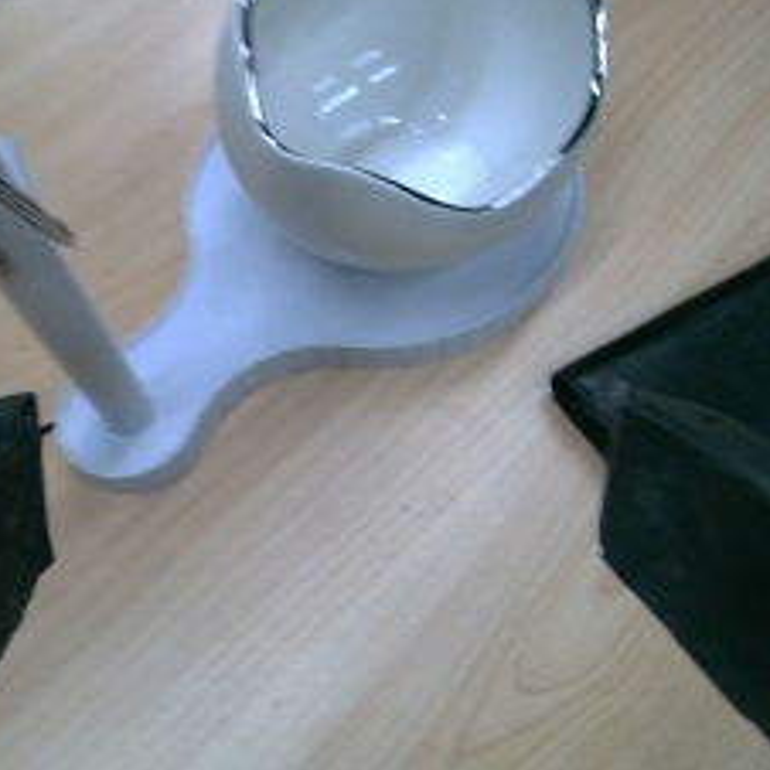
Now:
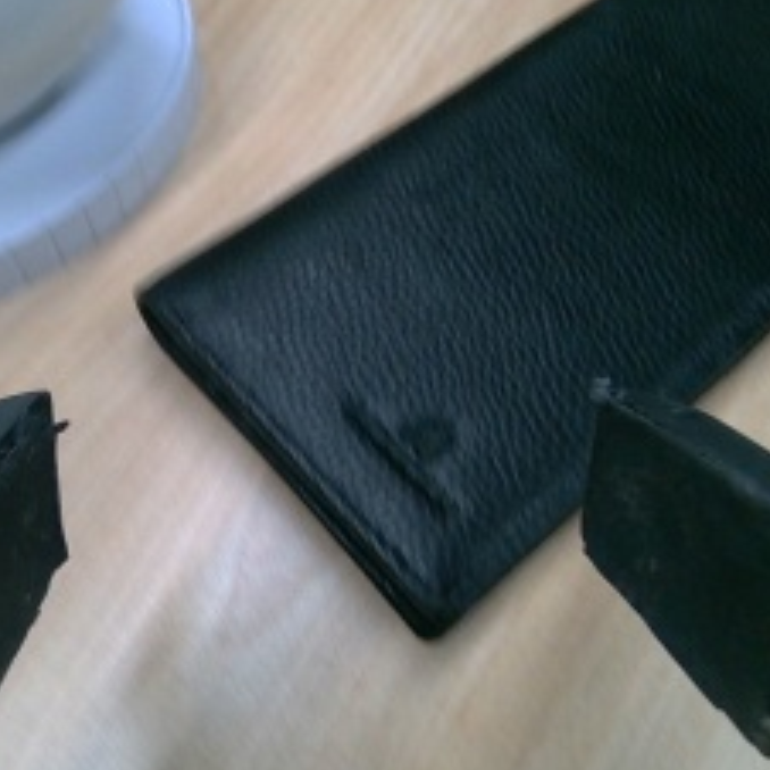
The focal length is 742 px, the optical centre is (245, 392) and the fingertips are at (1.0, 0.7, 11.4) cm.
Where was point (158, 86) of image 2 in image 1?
[557, 231]
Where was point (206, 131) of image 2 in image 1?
[582, 253]
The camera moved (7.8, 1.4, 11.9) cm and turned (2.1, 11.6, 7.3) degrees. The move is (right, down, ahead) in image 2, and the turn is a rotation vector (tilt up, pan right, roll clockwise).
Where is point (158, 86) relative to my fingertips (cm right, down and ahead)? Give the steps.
Same point in image 1: (557, 231)
Lens distortion: small
Without the rotation = (557, 231) rotated by (-2.1, -11.6, -7.3) degrees = (371, 241)
Parallax in x = 371 - 158 = 213 px
Pixels from centre = 371 - 245 = 126 px
Depth = (focal length * move right - pixels from centre * move ahead) / parallax = (742 * 7.8 - 126 * 11.9) / 213 = (5787.6 - 1499.4) / 213 = 4288.2 / 213 = 20.1 cm
Right of the camera = (x - centre x) * depth / focal length = (158 - 245) * 20.1 / 742 = -2.4 cm
Down from the camera = (y - centre y) * depth / focal length = (86 - 392) * 20.1 / 742 = -8.3 cm
Offset = (right, down, depth) - fingertips = (-2.4, -8.3, 20.1) - (1.0, 0.7, 11.4) = (-3.4, -9.0, 8.7) cm
Between the fingers? no
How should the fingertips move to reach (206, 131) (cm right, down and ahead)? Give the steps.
Same point in image 1: (582, 253)
Lens distortion: small
Without the rotation = (582, 253) rotated by (-2.1, -11.6, -7.3) degrees = (396, 259)
Parallax in x = 396 - 206 = 190 px
Pixels from centre = 396 - 245 = 151 px
Depth = (focal length * move right - pixels from centre * move ahead) / parallax = (742 * 7.8 - 151 * 11.9) / 190 = (5787.6 - 1796.9) / 190 = 3990.7 / 190 = 21.0 cm
Right of the camera = (x - centre x) * depth / focal length = (206 - 245) * 21.0 / 742 = -1.1 cm
Down from the camera = (y - centre y) * depth / focal length = (131 - 392) * 21.0 / 742 = -7.4 cm
Offset = (right, down, depth) - fingertips = (-1.1, -7.4, 21.0) - (1.0, 0.7, 11.4) = (-2.1, -8.1, 9.6) cm
Between the fingers? no
